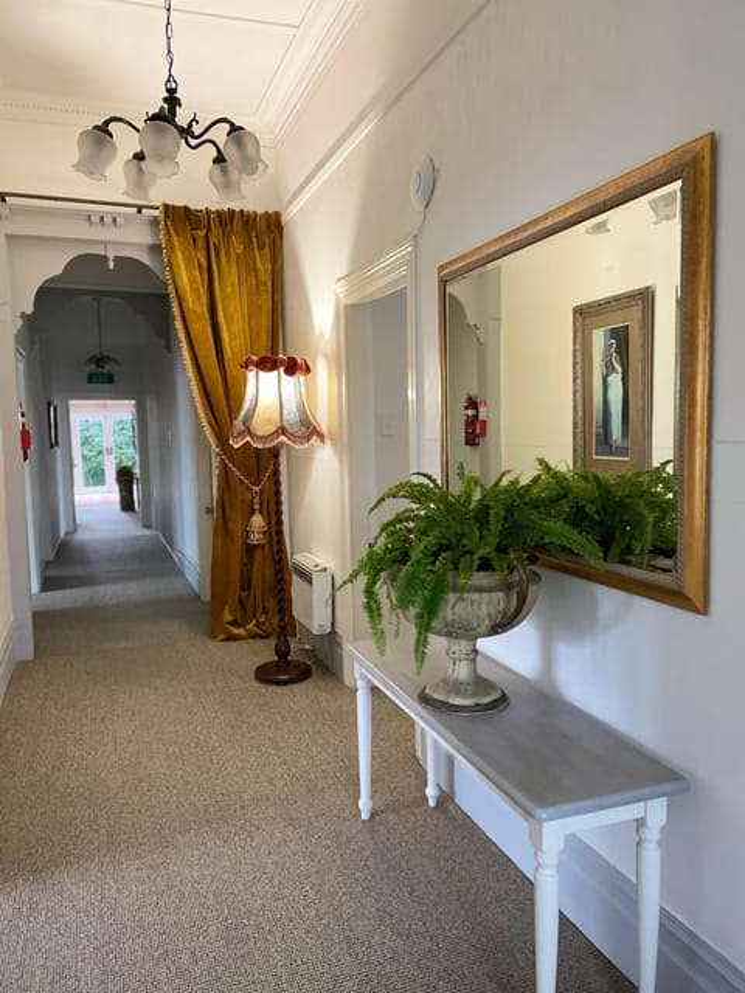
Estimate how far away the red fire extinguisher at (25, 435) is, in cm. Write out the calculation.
Edge pixels: (21, 408), (27, 461)
Physical span: about 34.7 cm
Span in the image = sqrt((27 - 21)^2 + (461 - 408)^2) = 53 px
Focal length: about 710 px
Distance = focal length * physical span / span in the image = 710 * 34.7 / 53 = 464.8 cm
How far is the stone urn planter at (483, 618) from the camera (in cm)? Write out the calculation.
Edge pixels: (519, 565), (475, 712)
Physical span: about 38.0 cm
Span in the image = sqrt((519 - 475)^2 + (712 - 565)^2) = 153 px
Distance = focal length * physical span / span in the image = 710 * 38.0 / 153 = 176.3 cm
